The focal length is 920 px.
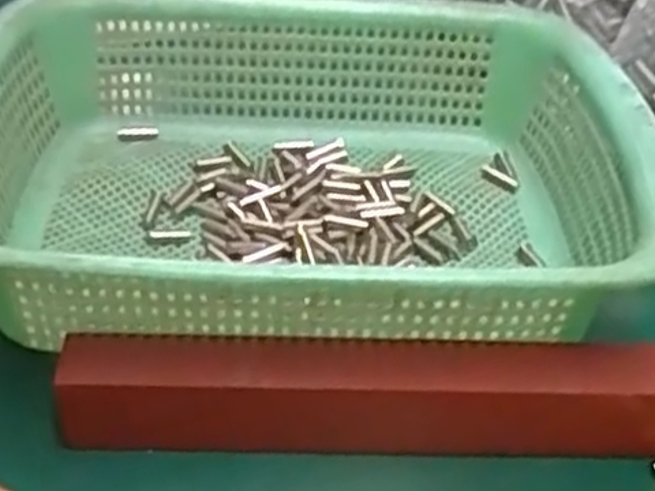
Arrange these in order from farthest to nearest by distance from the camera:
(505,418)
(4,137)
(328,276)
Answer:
(4,137)
(505,418)
(328,276)

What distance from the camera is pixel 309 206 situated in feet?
1.490

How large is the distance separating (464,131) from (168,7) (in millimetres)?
172

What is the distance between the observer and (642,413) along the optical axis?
13.88 inches

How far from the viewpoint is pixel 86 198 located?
1.479ft

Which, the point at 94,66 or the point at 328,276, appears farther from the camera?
the point at 94,66

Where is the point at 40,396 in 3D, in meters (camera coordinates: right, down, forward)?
(-0.117, 0.061, 0.373)

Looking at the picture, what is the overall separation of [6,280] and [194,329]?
0.070 meters

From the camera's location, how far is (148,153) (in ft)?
1.595

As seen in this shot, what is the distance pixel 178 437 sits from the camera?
0.346 meters

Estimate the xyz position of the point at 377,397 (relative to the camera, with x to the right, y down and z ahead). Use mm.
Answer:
(18, 55, 337)

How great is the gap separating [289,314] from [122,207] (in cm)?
15.0

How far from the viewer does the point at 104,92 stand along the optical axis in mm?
486

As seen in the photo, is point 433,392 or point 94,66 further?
point 94,66

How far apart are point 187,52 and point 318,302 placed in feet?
0.672

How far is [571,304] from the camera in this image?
1.132ft

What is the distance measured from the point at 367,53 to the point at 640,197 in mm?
177

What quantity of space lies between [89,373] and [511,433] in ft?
0.522

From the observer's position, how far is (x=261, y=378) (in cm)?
33.1

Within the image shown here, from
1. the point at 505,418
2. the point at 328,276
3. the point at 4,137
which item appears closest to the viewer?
the point at 328,276

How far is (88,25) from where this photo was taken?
468 millimetres

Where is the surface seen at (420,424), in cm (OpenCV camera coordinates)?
(3.5, 6.7, 34.8)
